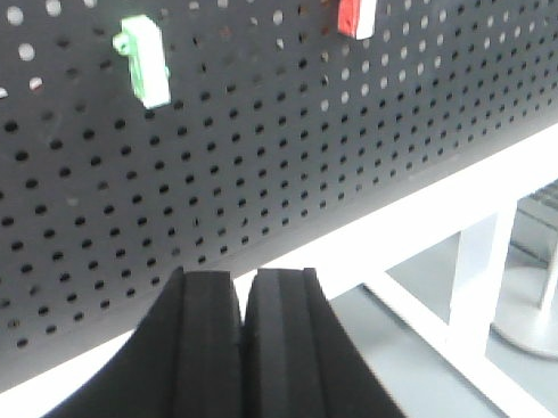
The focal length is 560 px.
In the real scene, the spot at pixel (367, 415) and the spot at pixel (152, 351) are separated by 31 mm, point to point.
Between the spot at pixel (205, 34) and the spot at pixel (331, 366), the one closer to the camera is the spot at pixel (331, 366).
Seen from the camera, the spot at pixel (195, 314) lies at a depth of 92 mm.
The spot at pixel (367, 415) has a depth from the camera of 73 mm.
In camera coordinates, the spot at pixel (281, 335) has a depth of 88 mm.
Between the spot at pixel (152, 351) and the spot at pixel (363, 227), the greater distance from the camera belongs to the spot at pixel (363, 227).
